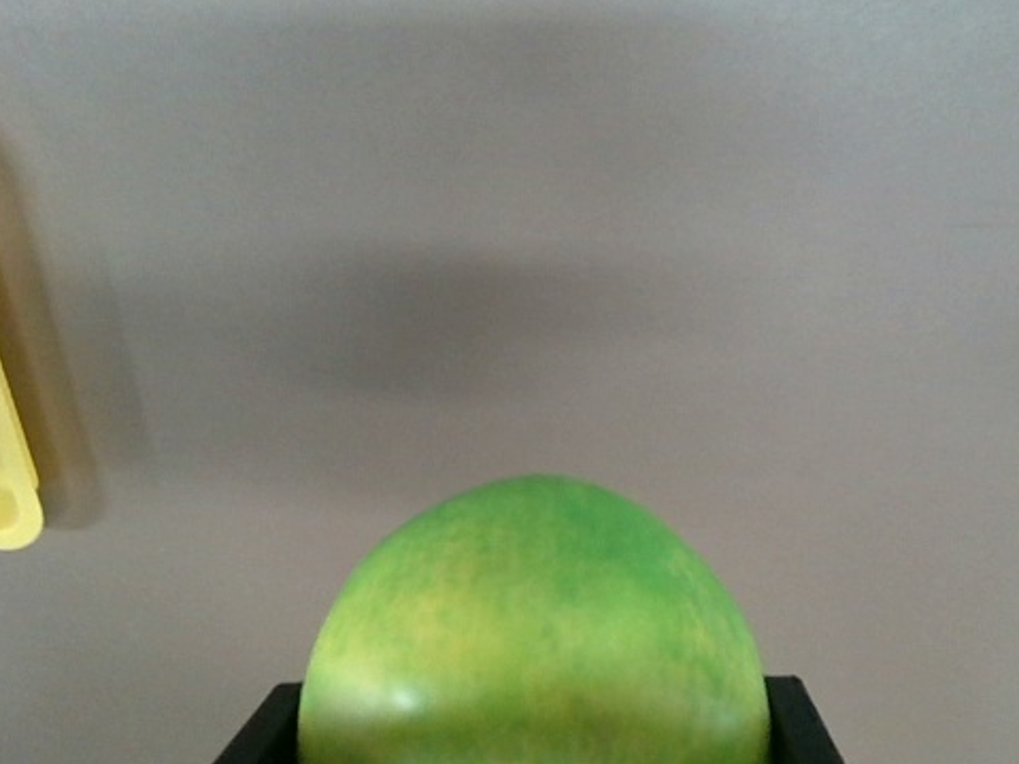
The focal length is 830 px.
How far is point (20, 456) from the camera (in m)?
0.468
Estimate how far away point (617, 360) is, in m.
0.431
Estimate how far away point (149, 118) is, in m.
0.397
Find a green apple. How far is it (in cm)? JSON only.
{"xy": [535, 733], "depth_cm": 11.3}
